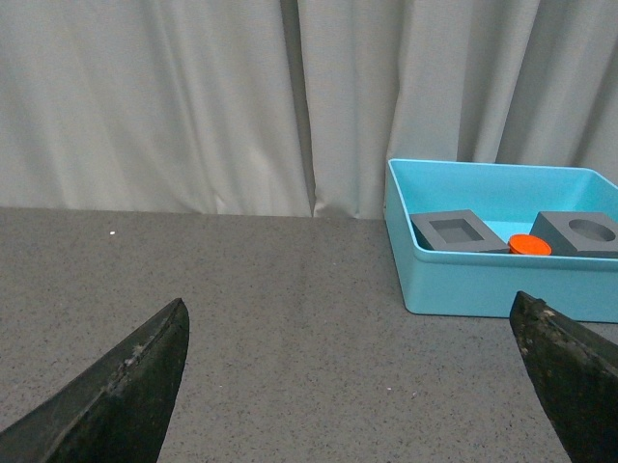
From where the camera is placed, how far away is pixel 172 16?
497 mm

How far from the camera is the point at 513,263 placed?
40.2 cm

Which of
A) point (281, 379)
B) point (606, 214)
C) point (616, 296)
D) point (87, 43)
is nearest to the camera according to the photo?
point (281, 379)

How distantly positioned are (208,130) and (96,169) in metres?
0.202

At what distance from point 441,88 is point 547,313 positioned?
1.646 feet

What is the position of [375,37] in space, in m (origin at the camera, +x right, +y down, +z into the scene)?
(0.088, -0.265, 0.507)

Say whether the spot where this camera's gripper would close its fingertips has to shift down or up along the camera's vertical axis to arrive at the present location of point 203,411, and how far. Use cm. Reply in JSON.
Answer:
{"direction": "down", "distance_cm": 14.3}

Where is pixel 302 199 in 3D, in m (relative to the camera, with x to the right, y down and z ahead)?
(-0.009, -0.062, 0.628)

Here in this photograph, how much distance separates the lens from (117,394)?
67 millimetres

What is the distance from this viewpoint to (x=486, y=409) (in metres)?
0.364

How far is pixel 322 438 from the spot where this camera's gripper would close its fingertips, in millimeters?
283

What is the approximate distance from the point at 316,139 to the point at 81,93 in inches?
13.55

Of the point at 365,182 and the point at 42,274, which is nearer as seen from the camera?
the point at 42,274

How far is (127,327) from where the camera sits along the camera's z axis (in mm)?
436

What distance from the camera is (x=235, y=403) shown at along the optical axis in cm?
36.2

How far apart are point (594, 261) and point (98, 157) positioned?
2.225ft

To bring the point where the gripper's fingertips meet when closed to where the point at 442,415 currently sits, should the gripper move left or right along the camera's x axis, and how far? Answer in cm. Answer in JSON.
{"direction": "right", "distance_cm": 11.5}

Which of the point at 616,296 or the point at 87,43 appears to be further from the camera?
the point at 87,43

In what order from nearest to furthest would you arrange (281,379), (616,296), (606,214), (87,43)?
1. (281,379)
2. (616,296)
3. (87,43)
4. (606,214)

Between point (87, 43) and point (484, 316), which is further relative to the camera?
point (87, 43)

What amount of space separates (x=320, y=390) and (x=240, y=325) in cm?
12.2

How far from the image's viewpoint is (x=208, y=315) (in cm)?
45.6

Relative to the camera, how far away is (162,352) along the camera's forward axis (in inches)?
3.22

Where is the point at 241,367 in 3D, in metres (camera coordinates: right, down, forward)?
(-0.068, 0.135, 0.396)

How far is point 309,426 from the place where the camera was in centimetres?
34.5

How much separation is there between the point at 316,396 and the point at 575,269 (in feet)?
0.993

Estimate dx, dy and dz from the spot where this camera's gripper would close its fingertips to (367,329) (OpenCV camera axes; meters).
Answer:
(0.058, 0.088, 0.344)
